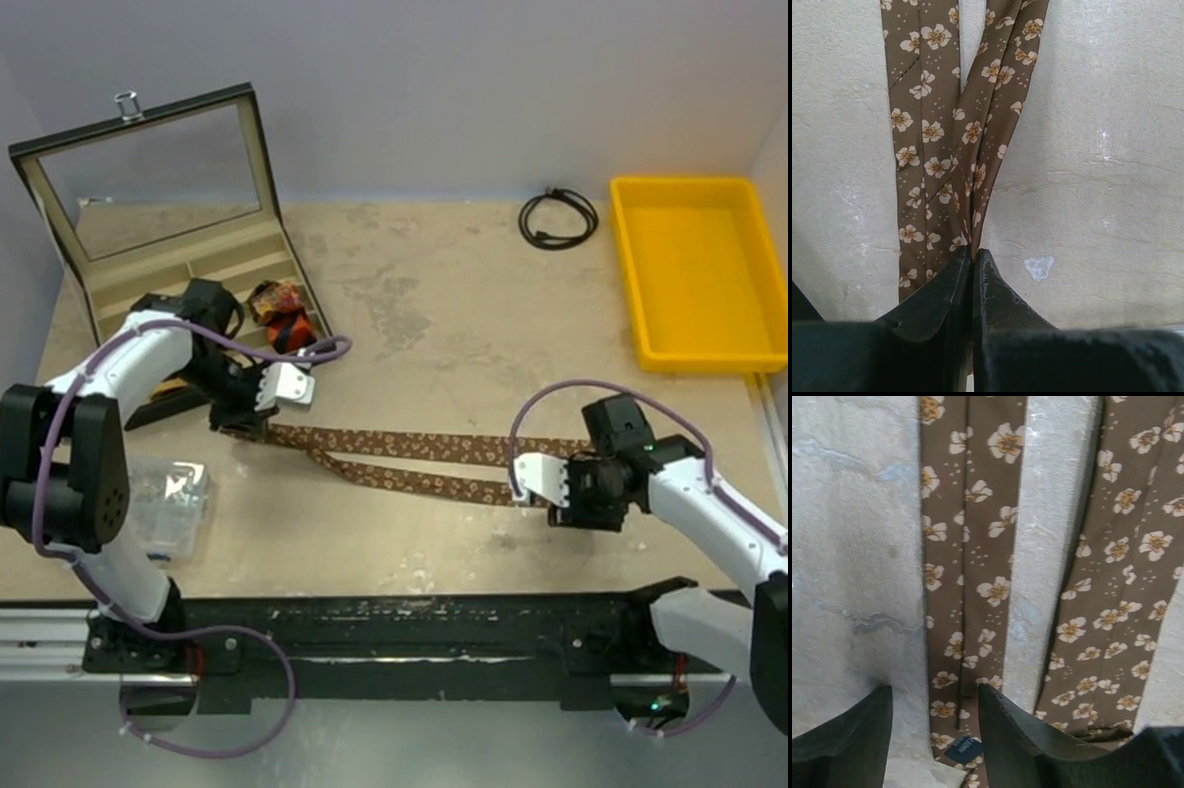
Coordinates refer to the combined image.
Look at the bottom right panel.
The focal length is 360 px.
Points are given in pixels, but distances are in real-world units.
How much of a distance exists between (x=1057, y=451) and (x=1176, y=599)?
93 millimetres

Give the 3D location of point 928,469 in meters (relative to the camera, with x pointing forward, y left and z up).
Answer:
(0.113, 0.019, 0.039)

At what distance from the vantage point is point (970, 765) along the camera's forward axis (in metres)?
0.178

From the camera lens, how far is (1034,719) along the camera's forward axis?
0.320ft

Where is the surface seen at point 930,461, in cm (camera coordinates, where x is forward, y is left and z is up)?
(11.2, 1.9, 4.2)

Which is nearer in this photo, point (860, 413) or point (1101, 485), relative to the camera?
point (860, 413)

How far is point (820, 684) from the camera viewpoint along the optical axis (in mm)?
135

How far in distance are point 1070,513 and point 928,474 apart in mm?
55

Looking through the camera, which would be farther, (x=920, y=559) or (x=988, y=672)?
(x=988, y=672)

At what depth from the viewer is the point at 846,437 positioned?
0.336 feet

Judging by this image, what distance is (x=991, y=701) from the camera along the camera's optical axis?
116 mm

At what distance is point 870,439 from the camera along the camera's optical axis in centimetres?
10.5

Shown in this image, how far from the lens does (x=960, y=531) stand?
12.4cm

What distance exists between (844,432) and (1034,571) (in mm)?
83

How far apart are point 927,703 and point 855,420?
11.5 cm

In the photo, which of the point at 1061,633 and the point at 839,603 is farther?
the point at 1061,633

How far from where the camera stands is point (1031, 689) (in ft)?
0.562
